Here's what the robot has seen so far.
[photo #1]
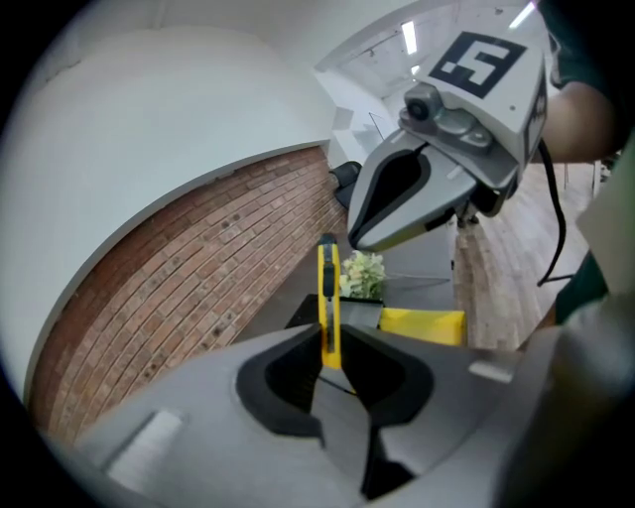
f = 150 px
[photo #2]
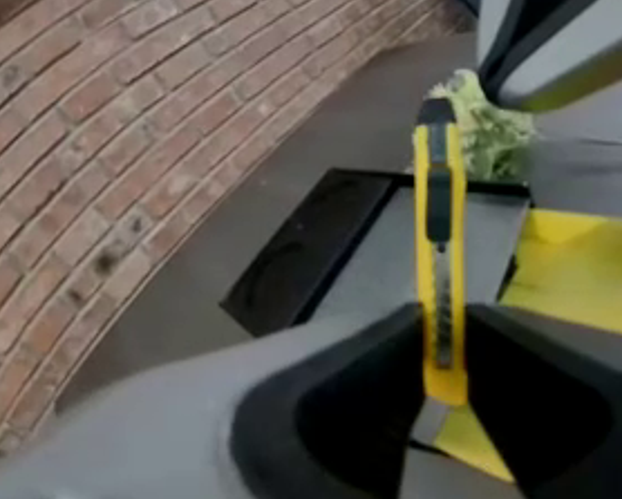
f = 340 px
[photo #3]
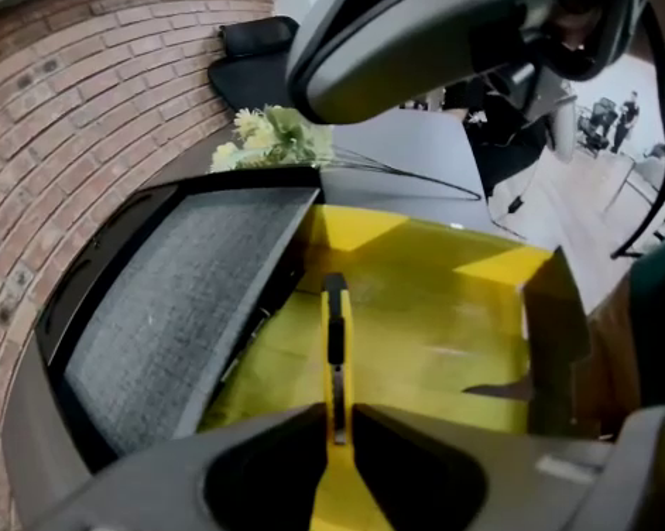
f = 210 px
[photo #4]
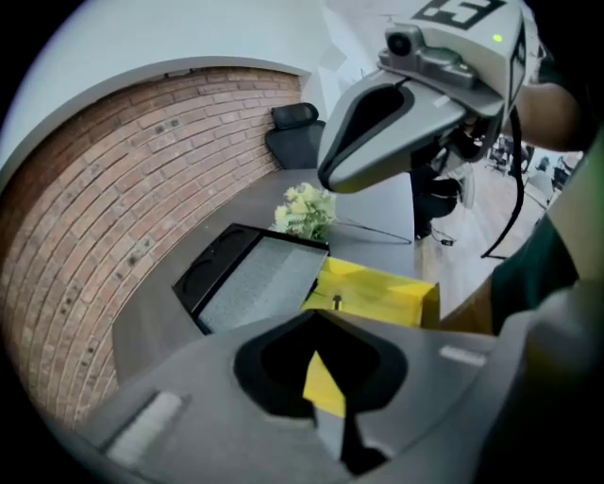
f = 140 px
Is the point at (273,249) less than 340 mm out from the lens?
yes
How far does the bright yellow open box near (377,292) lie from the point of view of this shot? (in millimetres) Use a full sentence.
The distance between the lens and the bright yellow open box near (377,292) is 225 mm.
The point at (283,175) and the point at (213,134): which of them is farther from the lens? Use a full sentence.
Of the point at (283,175) and the point at (213,134), the camera is farther from the point at (283,175).
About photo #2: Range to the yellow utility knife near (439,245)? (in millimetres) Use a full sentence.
The yellow utility knife near (439,245) has a depth from the camera of 119 mm.
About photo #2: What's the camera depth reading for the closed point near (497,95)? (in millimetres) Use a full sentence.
In camera coordinates, the closed point near (497,95) has a depth of 96 mm.
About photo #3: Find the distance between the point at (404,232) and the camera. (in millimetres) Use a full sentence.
The point at (404,232) is at a depth of 155 mm.
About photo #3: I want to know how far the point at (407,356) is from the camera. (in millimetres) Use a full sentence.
From where the picture was taken, the point at (407,356) is about 129 mm away.
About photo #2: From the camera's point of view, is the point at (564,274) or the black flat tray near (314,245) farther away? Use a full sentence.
Between the black flat tray near (314,245) and the point at (564,274), the object deeper in the scene is the black flat tray near (314,245).
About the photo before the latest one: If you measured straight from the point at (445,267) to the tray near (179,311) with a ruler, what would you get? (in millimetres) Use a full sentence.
The distance separating the point at (445,267) and the tray near (179,311) is roughly 190 mm.
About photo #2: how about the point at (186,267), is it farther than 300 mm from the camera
yes
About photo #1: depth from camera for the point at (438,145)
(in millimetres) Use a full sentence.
Judging by eye, the point at (438,145) is 76 mm from the camera.
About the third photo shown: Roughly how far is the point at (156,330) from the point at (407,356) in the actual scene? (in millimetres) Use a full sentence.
The vector from the point at (156,330) to the point at (407,356) has a length of 155 mm.
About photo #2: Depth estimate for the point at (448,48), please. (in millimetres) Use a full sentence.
In camera coordinates, the point at (448,48) has a depth of 654 mm.
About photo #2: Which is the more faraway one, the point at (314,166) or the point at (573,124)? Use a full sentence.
Comparing how far the point at (314,166) and the point at (573,124) are from the camera, the farther is the point at (314,166).
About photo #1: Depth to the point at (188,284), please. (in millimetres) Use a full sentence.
From where the picture was taken, the point at (188,284) is about 533 mm away.
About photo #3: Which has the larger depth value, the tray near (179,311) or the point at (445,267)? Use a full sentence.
Looking at the tray near (179,311) and the point at (445,267), the one further back is the point at (445,267).
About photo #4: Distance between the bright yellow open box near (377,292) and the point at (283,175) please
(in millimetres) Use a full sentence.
The distance separating the bright yellow open box near (377,292) and the point at (283,175) is roughly 769 mm.
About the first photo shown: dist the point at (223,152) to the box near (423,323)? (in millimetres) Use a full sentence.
The 3D distance between the point at (223,152) and the box near (423,323) comes to 976 mm.
